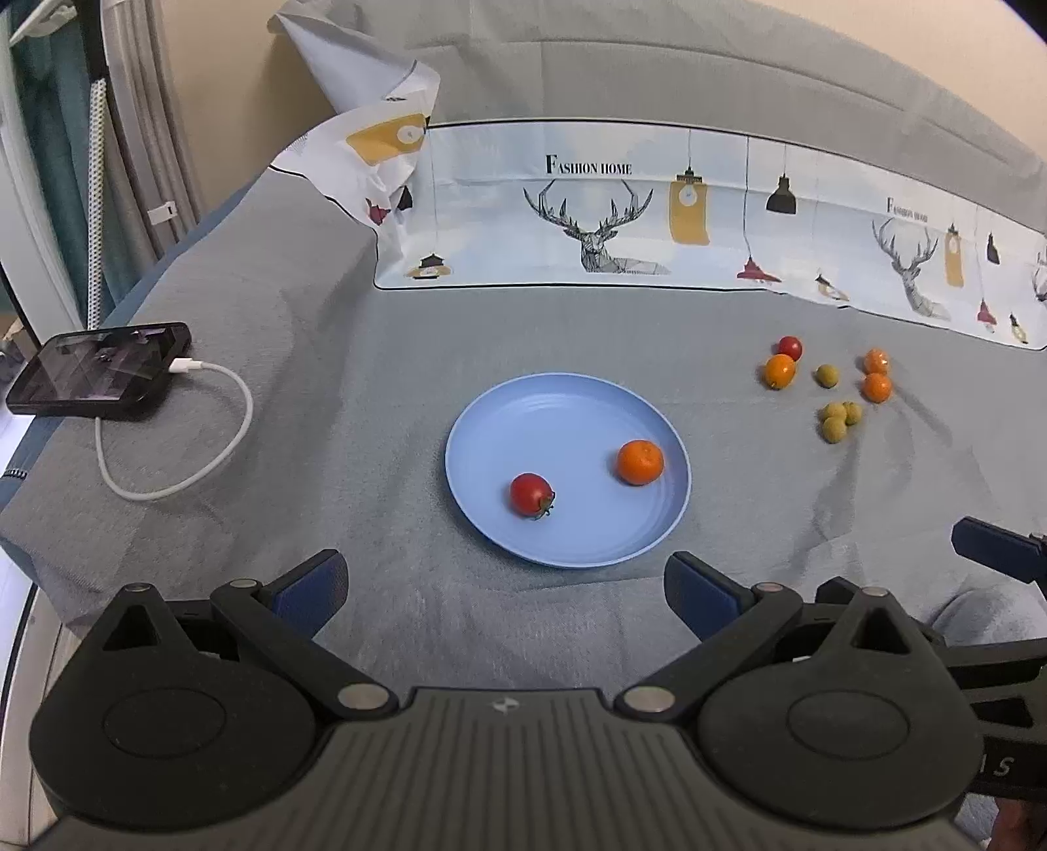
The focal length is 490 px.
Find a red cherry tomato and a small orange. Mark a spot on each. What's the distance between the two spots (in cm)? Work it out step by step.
Red cherry tomato: at (532, 495), depth ≈ 35.4 cm
Small orange: at (640, 462), depth ≈ 37.5 cm
Gap across the image ≈ 8.9 cm
Depth gap = 37.5 - 35.4 = 2.1 cm
Total distance = √(gap across the image² + depth gap²) = √(8.9² + 2.1²) = 9.1 cm
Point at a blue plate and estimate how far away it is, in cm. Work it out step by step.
Location: (498, 419)
Opposite edges: (444, 470), (690, 470)
Size in the image = 690 - 444 = 246 px
Real size ≈ 19.5 cm
Depth = focal length × real size / size in the image = 490 × 19.5 / 246 = 38.8 cm
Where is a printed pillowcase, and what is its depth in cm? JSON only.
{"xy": [655, 217], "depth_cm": 65.4}
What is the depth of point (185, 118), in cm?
65.8
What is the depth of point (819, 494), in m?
0.379
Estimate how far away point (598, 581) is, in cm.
33.2
